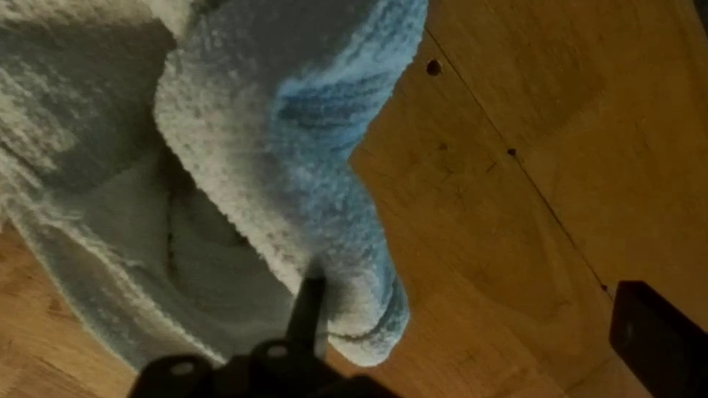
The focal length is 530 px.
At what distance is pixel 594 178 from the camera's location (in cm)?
36.5

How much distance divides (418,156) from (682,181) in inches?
8.02

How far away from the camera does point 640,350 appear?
0.140m

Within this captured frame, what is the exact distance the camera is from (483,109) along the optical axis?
1.087 feet

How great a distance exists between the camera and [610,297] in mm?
407

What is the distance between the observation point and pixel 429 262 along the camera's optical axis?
364mm

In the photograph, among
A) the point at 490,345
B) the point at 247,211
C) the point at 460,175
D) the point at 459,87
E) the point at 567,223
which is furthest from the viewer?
the point at 490,345

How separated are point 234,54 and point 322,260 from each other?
6.1cm

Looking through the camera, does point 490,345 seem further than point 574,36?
Yes

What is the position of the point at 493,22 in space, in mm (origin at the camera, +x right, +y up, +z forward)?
(81, 102, 313)

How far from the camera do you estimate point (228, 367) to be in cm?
11.6

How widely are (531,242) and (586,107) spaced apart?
0.323 ft

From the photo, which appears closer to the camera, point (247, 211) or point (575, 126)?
point (247, 211)

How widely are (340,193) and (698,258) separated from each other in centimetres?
38.0

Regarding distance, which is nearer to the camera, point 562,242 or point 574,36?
point 574,36

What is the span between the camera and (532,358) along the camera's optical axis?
0.415 metres

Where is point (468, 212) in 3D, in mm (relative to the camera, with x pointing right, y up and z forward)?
(77, -9, 355)

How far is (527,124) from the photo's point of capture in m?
0.340

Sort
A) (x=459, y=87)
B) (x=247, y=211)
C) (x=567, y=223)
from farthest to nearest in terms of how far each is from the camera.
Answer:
(x=567, y=223) > (x=459, y=87) > (x=247, y=211)

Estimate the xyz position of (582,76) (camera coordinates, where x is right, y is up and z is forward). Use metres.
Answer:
(0.144, 0.077, 0.336)

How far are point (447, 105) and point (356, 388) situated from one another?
256mm

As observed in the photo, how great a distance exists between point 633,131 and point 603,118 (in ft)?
0.087

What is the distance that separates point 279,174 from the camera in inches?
5.74
